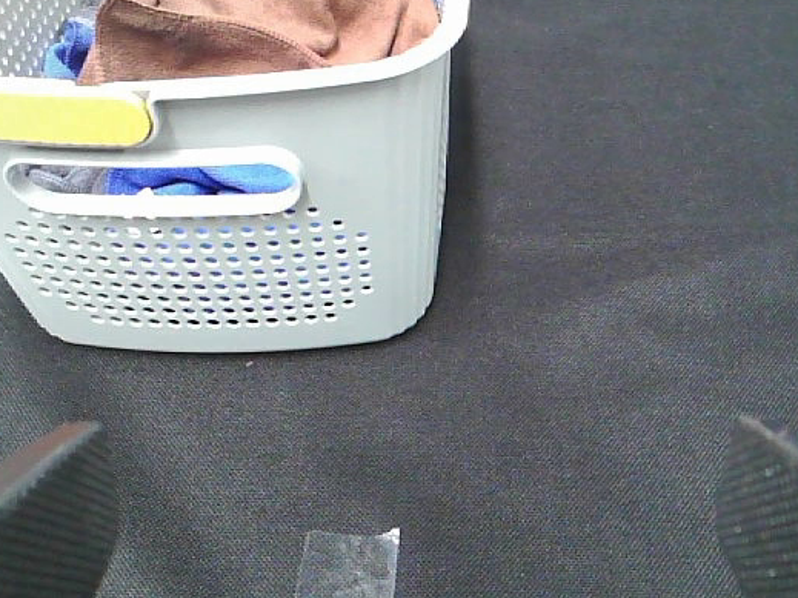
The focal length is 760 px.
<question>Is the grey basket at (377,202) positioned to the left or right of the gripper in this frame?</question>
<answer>Looks like left.</answer>
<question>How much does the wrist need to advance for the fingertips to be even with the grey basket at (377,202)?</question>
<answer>Roughly 225mm ahead of the tips.</answer>
